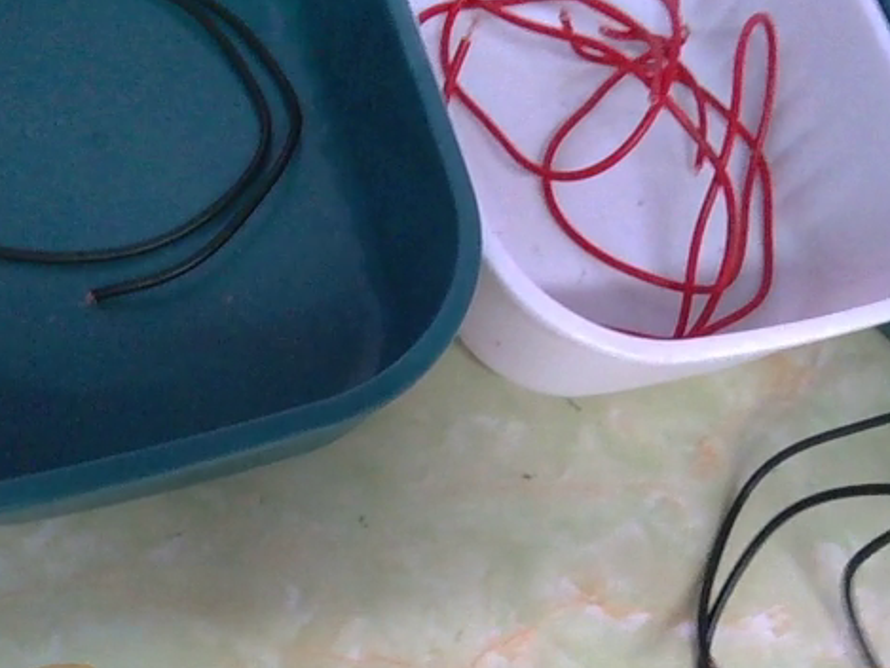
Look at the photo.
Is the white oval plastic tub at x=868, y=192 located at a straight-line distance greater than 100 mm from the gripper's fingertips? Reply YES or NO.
YES
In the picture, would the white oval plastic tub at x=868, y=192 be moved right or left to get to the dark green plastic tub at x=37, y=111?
left
